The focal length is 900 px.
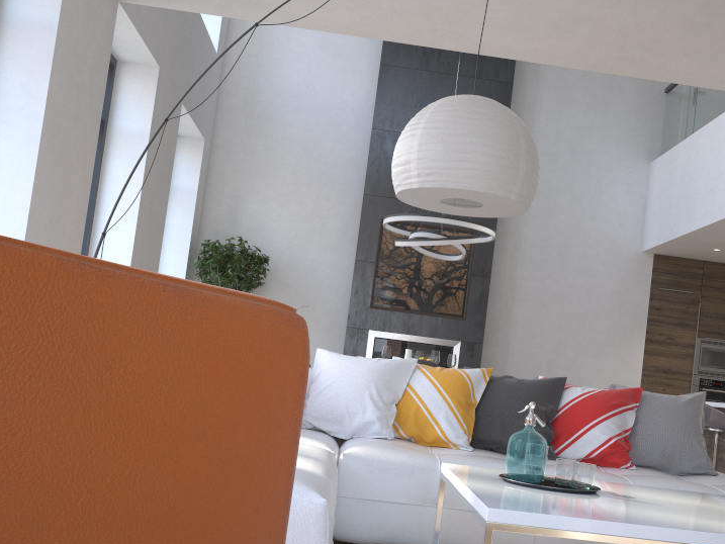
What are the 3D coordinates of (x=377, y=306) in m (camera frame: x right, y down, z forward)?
(0.17, 0.38, 9.72)

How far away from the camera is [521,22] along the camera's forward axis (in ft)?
18.3

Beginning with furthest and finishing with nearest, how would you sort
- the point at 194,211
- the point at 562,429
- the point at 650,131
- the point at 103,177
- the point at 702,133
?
the point at 650,131 → the point at 194,211 → the point at 702,133 → the point at 103,177 → the point at 562,429

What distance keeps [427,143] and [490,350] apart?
686 centimetres

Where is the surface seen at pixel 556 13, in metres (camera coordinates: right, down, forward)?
(1.16, -1.54, 5.37)

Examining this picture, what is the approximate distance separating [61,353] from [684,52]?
568cm

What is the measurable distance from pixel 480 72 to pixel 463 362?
3238 millimetres

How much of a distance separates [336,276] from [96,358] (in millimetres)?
9430

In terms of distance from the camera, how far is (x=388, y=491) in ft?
11.7

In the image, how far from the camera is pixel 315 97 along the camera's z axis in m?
10.3

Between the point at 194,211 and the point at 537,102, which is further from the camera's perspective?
the point at 537,102

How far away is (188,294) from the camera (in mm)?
751

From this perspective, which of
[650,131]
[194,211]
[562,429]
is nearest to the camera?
[562,429]

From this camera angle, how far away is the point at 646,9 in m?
5.14

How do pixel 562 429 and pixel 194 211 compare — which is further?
pixel 194 211

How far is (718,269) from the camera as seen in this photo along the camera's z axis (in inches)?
400

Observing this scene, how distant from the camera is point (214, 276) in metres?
9.35

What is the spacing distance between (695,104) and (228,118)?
5.10m

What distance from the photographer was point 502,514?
2156mm

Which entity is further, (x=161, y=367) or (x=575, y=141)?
(x=575, y=141)

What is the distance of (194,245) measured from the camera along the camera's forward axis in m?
9.92

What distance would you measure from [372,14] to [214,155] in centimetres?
476

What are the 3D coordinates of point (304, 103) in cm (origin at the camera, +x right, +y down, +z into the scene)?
(-64, -190, 1031)
